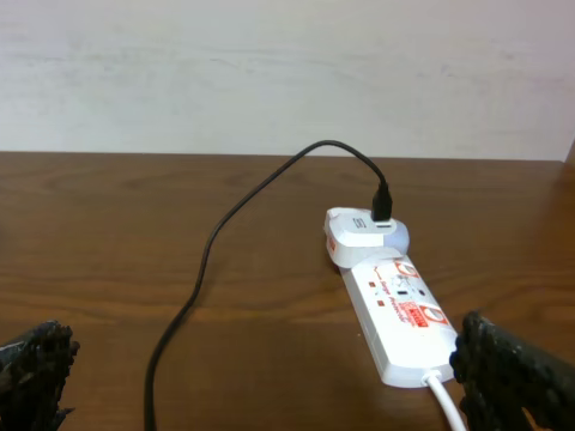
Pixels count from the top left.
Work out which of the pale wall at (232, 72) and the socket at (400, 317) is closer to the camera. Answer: the socket
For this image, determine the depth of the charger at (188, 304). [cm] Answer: 32.1 cm
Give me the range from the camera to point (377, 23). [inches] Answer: 21.3 in
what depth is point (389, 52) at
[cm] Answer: 56.3 cm
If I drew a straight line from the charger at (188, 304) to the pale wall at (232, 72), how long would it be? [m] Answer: 0.357 m
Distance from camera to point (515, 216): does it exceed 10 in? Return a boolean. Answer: true
